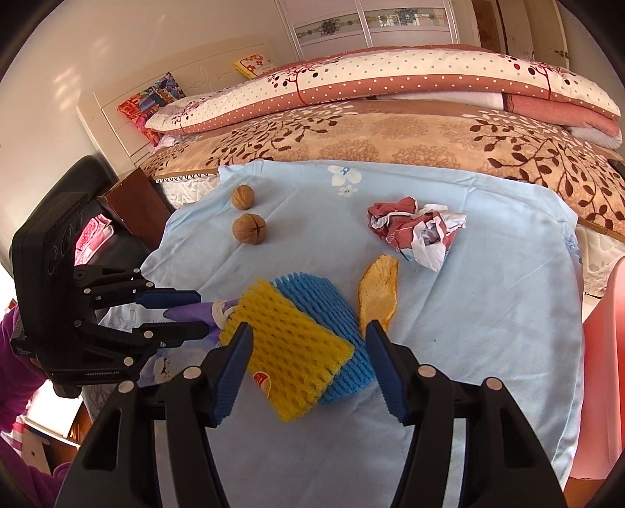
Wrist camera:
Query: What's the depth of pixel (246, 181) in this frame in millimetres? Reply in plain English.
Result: Somewhere near 339 millimeters.
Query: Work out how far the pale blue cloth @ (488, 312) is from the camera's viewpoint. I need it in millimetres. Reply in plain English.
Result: Roughly 139 millimeters from the viewpoint.
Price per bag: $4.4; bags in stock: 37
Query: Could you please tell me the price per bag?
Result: $4.4 per bag
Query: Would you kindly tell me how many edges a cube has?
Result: A cube has 12 edges.
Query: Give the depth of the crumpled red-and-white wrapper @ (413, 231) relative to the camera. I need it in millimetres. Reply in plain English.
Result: Approximately 156 millimeters.
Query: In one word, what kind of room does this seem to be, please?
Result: Bedroom
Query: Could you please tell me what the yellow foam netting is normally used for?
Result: It is normally used to cushion fruit and protect it from bruising.
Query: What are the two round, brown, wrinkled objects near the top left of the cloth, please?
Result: They appear to be walnuts in their shells.
